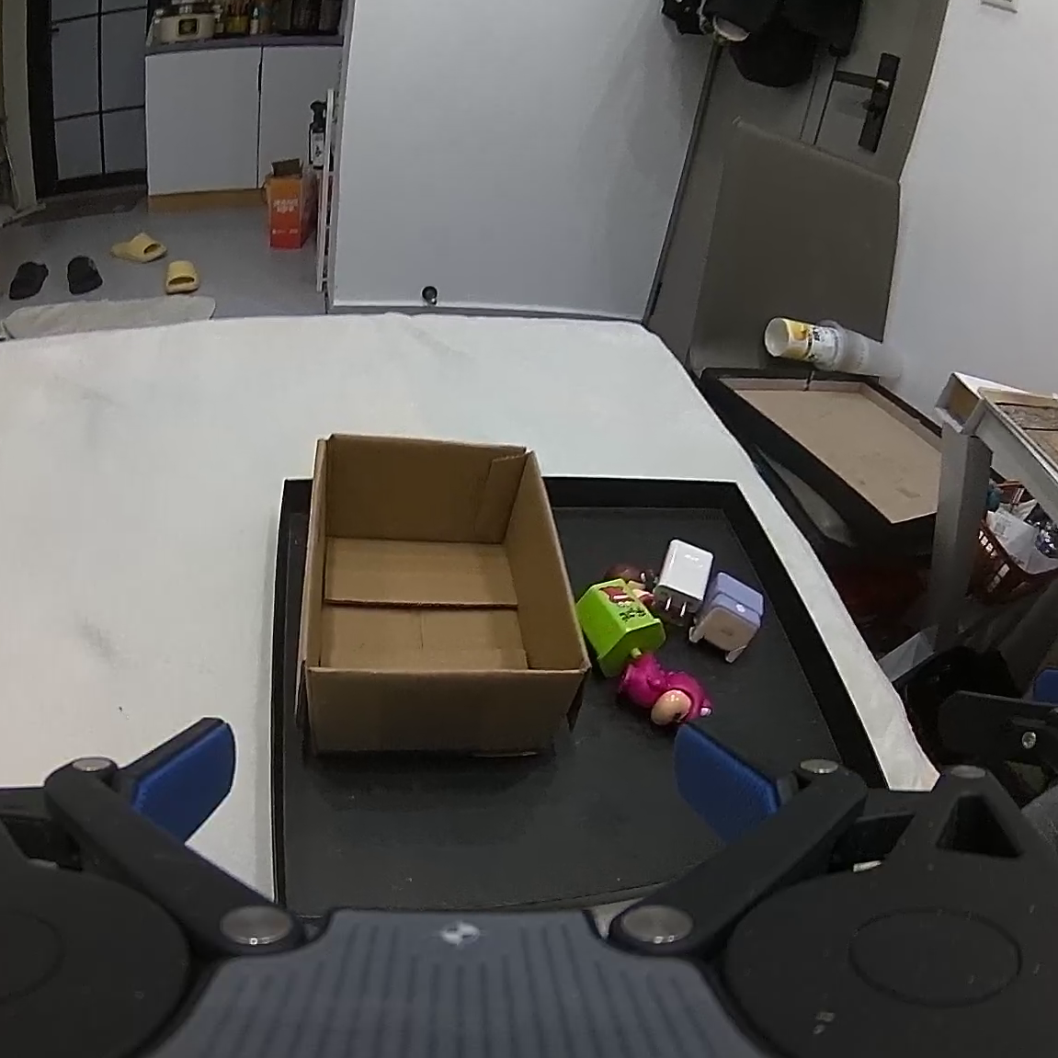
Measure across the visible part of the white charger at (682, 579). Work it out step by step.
Real size ≈ 6.2 cm
Edges: (669, 620), (694, 546)
Size in pixels = √((694 − 669)² + (620 − 546)²) = 78 px
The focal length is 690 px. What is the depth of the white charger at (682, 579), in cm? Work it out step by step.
Depth = focal length × real size ÷ size in pixels = 690 × 6.2 ÷ 78 = 54.8 cm
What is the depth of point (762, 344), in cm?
98.5
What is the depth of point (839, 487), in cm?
68.5
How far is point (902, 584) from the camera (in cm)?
84.2
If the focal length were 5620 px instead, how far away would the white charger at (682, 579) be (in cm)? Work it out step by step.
Depth = focal length × real size ÷ size in pixels = 5620 × 6.2 ÷ 78 = 446.7 cm
